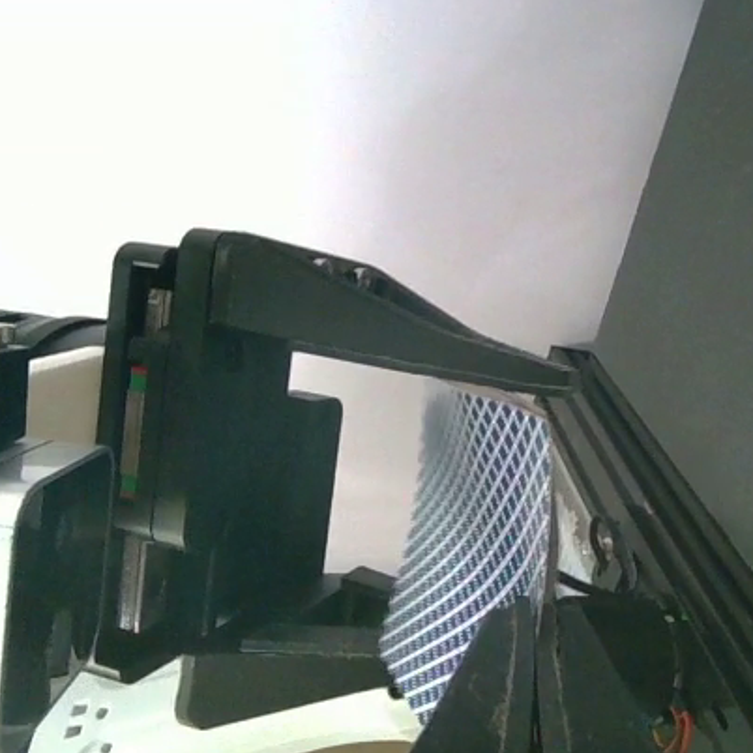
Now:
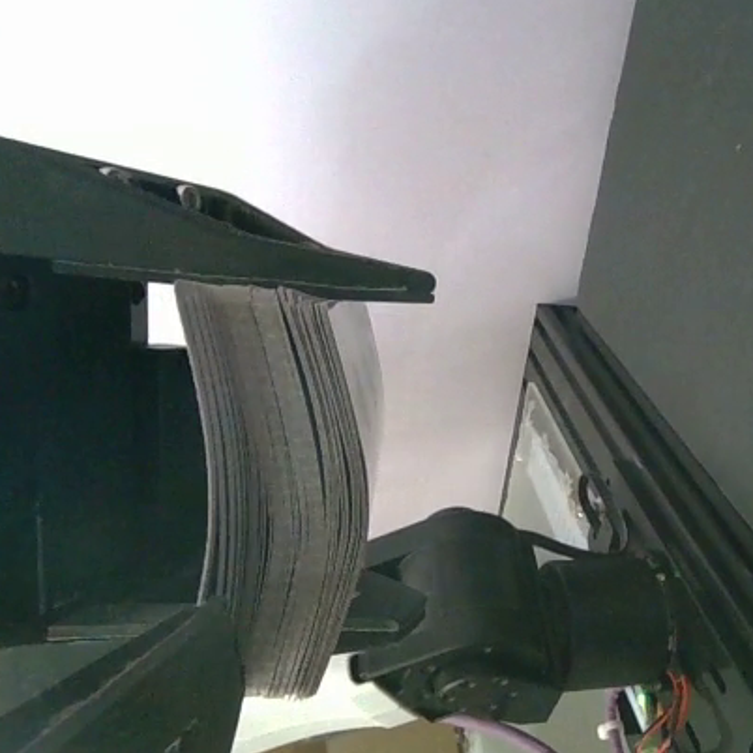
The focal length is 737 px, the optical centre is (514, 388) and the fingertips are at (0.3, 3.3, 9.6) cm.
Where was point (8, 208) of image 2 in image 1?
[256, 295]
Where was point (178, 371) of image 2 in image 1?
[325, 422]
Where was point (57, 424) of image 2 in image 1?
[238, 469]
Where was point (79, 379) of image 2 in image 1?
[257, 430]
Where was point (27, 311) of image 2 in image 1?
[238, 371]
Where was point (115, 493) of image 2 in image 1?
[266, 528]
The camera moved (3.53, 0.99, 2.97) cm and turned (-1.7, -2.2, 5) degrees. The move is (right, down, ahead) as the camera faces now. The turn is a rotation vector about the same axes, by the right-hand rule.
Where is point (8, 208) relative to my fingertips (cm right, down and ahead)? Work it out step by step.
Same point in image 1: (256, 295)
Lens distortion: small
With the camera's turn undone = (256, 295) rotated by (1.7, 2.2, -5) degrees = (278, 296)
Parallax in x = 278 − 8 = 270 px
Pixels from centre = 278 − 514 = -236 px
Depth = (focal length × move right − pixels from centre × move ahead) / parallax = (737 × 3.53 − (-236) × 2.97) / 270 = (2601.61 − (-700.92)) / 270 = 3302.53 / 270 = 12.2 cm
Right of the camera = (x − centre x) × depth / focal length = (8 − 514) × 12.2 / 737 = -8.4 cm
Down from the camera = (y − centre y) × depth / focal length = (208 − 388) × 12.2 / 737 = -3.0 cm
From the fingertips = (right, down, depth) − fingertips = (-8.4, -3.0, 12.2) − (0.3, 3.3, 9.6) = (-8.7, -6.3, 2.6) cm
Between the fingers? no
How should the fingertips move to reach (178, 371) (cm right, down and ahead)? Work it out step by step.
Same point in image 1: (325, 422)
Lens distortion: small
With the camera's turn undone = (325, 422) rotated by (1.7, 2.2, -5) degrees = (358, 415)
Parallax in x = 358 − 178 = 180 px
Pixels from centre = 358 − 514 = -156 px
Depth = (focal length × move right − pixels from centre × move ahead) / parallax = (737 × 3.53 − (-156) × 2.97) / 180 = (2601.61 − (-463.32)) / 180 = 3064.93 / 180 = 17.0 cm
Right of the camera = (x − centre x) × depth / focal length = (178 − 514) × 17.0 / 737 = -7.8 cm
Down from the camera = (y − centre y) × depth / focal length = (371 − 388) × 17.0 / 737 = -0.4 cm
From the fingertips = (right, down, depth) − fingertips = (-7.8, -0.4, 17.0) − (0.3, 3.3, 9.6) = (-8.1, -3.7, 7.4) cm
Between the fingers? no
